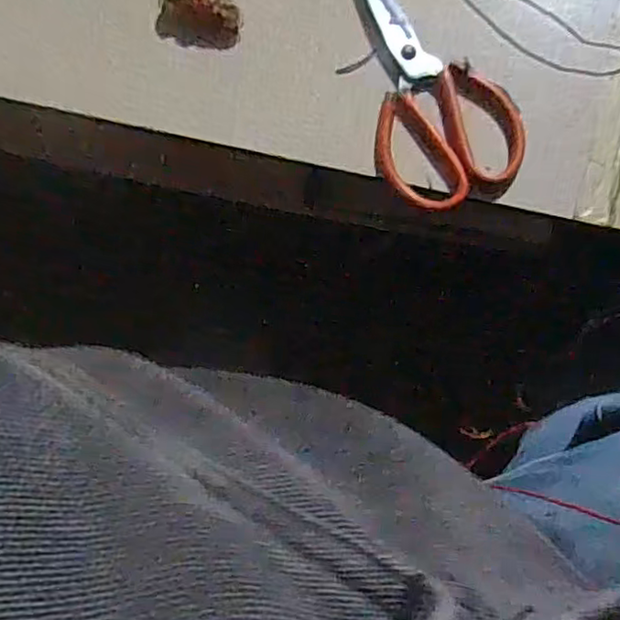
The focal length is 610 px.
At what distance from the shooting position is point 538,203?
46.5cm

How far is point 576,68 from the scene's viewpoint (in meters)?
0.475

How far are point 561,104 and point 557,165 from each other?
4.6cm

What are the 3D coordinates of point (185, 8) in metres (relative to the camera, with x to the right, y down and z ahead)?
(-0.083, -0.209, 0.499)

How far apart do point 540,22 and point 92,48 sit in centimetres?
34.2

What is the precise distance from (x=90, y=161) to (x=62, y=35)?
0.297ft

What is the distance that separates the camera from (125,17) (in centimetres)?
52.7

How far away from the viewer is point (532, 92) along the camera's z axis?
1.565 feet

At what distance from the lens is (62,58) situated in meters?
0.536

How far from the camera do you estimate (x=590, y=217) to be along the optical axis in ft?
1.488

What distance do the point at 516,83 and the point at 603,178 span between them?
9.7 centimetres

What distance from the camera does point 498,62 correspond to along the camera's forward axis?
1.588 ft

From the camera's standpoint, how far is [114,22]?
530 mm

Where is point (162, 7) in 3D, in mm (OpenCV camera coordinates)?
(-101, -214, 512)

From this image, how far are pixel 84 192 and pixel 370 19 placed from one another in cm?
25.9

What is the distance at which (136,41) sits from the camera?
20.75 inches

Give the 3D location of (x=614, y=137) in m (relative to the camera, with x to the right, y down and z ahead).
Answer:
(0.232, -0.126, 0.461)
